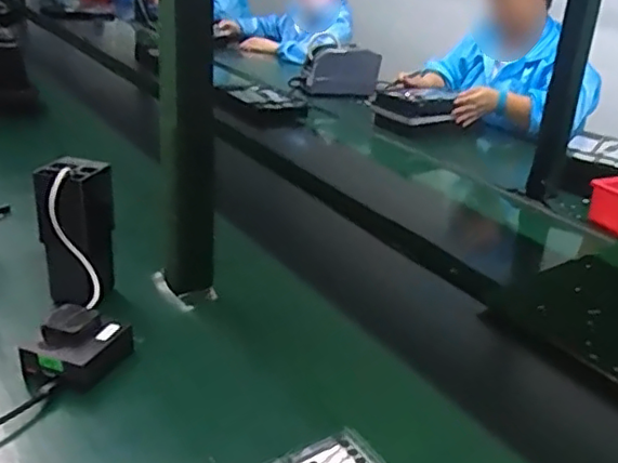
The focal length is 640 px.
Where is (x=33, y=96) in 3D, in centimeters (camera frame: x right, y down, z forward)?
(-53.7, -26.7, 134.8)

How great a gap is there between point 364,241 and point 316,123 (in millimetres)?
421

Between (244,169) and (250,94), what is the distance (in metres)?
0.39

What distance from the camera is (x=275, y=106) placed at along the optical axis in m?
1.55

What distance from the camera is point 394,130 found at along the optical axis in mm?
1509

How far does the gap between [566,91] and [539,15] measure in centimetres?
58.4

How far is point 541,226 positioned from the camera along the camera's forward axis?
114.5 cm

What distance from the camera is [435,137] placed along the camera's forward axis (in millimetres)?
1492

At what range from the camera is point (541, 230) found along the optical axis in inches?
45.06

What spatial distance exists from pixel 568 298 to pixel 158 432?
511 mm

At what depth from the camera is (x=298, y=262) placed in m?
1.42

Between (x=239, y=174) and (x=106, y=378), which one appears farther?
(x=239, y=174)

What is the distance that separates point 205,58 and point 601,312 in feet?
1.89

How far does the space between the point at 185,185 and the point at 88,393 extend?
0.25 metres

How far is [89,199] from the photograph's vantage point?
2.333ft

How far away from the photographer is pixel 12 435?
0.58m

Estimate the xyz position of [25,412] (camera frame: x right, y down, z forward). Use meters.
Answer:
(-0.241, 0.156, 0.594)

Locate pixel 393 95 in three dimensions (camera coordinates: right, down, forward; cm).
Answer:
(20.3, -32.4, 150.7)

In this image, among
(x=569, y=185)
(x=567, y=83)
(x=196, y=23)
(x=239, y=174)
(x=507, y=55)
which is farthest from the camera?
(x=507, y=55)

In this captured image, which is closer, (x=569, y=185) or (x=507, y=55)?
(x=569, y=185)

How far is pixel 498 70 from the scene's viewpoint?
61.66 inches

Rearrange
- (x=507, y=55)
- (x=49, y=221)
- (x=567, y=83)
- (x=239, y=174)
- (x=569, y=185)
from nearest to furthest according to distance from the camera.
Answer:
1. (x=49, y=221)
2. (x=567, y=83)
3. (x=569, y=185)
4. (x=239, y=174)
5. (x=507, y=55)

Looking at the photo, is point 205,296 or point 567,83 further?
point 567,83
